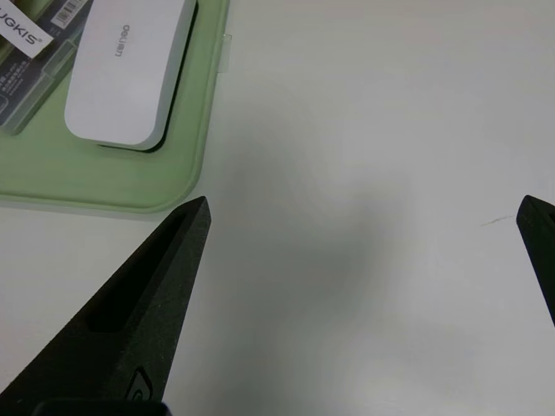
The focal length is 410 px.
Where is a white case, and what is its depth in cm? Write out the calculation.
Position in the image: (125, 74)
Endpoints: (77, 54), (178, 80)
Span in the image = √((178 − 77)² + (80 − 54)²) = 104 px
True span ≈ 6.4 cm
Depth = focal length × true span ÷ span in the image = 410 × 6.4 ÷ 104 = 25.2 cm
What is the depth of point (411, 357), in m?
0.250
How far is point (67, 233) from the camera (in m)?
0.269
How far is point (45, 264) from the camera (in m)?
0.266
